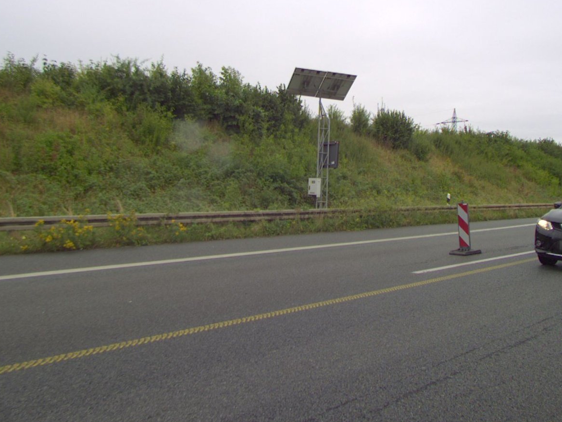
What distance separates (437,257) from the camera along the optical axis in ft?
34.9

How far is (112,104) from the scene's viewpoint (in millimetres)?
22028

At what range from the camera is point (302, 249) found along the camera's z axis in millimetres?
11668

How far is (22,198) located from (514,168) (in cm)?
4265

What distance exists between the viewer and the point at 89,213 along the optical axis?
13.8 meters

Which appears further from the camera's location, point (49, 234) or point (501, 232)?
point (501, 232)

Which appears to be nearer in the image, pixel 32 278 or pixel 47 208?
pixel 32 278

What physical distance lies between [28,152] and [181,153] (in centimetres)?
557

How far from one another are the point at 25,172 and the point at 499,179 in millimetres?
35522

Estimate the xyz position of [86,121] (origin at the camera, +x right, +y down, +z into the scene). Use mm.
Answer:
(-8149, -3618, 20030)

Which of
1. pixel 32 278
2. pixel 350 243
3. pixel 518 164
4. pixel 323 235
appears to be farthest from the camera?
pixel 518 164

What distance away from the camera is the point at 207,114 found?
2516 cm

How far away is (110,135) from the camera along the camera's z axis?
19945 millimetres

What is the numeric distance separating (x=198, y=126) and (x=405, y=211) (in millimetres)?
11209

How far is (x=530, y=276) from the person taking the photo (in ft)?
26.9

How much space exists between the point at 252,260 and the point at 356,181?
666 inches

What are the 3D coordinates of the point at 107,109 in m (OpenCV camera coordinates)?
(-7.33, -4.12, 20.14)

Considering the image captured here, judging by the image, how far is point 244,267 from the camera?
8.96 meters

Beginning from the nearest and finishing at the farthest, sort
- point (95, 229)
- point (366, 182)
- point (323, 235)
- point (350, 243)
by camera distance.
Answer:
point (95, 229)
point (350, 243)
point (323, 235)
point (366, 182)

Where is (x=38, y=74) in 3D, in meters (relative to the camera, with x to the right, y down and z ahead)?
(-10.62, -5.78, 20.86)

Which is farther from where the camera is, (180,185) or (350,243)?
(180,185)

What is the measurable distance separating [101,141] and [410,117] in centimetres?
2541

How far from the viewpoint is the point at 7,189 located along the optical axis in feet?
49.6
